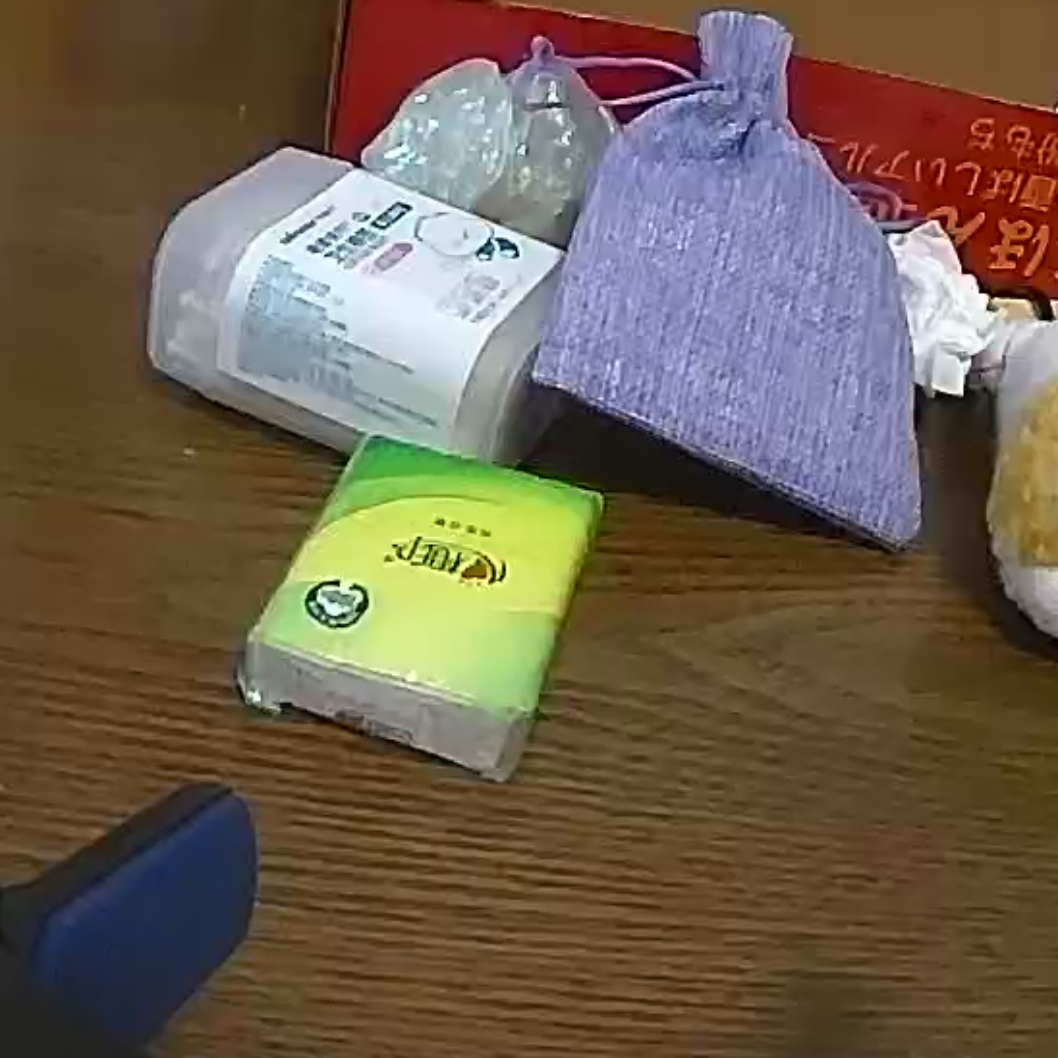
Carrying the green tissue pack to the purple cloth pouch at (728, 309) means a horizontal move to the right in the frame.
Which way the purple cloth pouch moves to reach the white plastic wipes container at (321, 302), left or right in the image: left.
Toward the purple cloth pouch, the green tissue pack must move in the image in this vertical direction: up.
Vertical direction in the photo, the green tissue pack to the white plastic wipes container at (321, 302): up.
